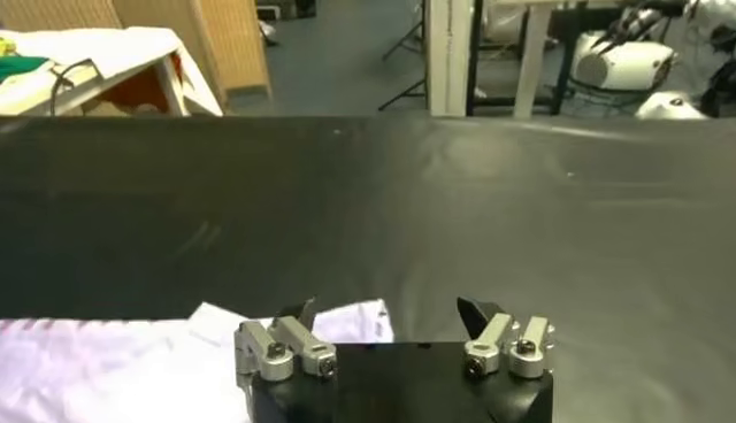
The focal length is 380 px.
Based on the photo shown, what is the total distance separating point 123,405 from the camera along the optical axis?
223 millimetres

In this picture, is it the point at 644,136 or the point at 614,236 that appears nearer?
the point at 614,236

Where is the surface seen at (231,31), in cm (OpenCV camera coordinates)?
(-86.3, -116.4, 234.2)

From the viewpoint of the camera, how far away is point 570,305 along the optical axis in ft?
0.914

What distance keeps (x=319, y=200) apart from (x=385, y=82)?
2588 mm

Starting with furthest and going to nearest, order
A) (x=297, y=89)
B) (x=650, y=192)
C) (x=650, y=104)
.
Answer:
(x=297, y=89), (x=650, y=104), (x=650, y=192)

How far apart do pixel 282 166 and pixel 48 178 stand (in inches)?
11.85

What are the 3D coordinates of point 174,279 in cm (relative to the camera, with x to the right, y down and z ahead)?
(-17.0, 5.4, 32.7)

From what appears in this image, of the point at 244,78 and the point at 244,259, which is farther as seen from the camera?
the point at 244,78

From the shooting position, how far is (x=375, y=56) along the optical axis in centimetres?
323.6

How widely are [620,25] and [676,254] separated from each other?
187.1 cm

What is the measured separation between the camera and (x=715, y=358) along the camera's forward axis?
0.240m

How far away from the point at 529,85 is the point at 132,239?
1.334 m

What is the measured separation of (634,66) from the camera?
2224 mm

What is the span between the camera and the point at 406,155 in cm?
45.0

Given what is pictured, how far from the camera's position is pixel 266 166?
1.502 ft

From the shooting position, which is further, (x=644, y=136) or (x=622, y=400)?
(x=644, y=136)

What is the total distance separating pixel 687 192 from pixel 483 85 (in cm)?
245.0

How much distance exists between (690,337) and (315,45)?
12.674 ft

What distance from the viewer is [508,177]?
15.89 inches

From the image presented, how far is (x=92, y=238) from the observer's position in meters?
0.378

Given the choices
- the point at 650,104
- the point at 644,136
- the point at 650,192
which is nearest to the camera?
the point at 650,192

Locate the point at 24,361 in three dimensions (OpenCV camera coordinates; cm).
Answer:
(-22.6, 9.4, 24.5)
